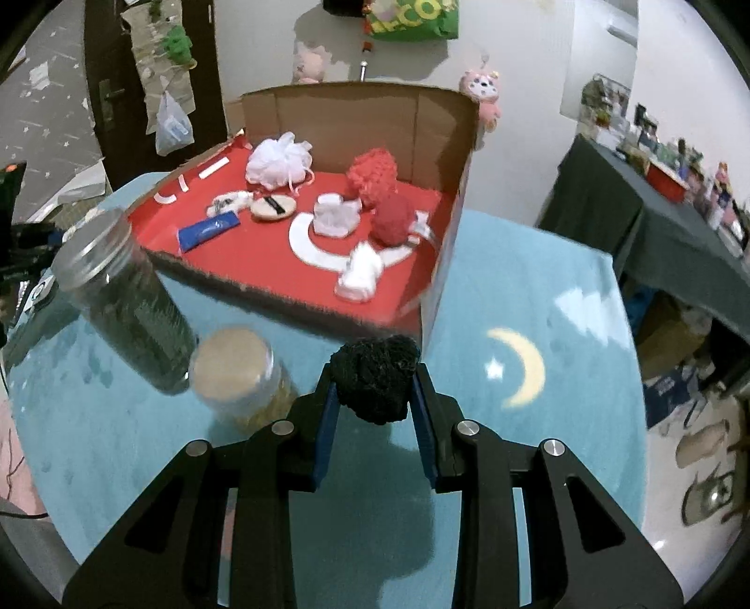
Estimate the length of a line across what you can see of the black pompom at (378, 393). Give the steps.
Actual size ~ 3.5 cm
Edges: (372, 339), (382, 424)
Size in the image = sqrt((382 - 372)**2 + (424 - 339)**2) = 86 px
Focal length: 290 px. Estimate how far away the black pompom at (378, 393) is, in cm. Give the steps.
Depth = focal length * actual size / size in the image = 290 * 3.5 / 86 = 11.8 cm
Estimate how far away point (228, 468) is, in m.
0.063
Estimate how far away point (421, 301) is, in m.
0.141
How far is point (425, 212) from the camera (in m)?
0.319
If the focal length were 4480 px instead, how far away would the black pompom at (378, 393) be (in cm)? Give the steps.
Depth = focal length * actual size / size in the image = 4480 * 3.5 / 86 = 182.3 cm
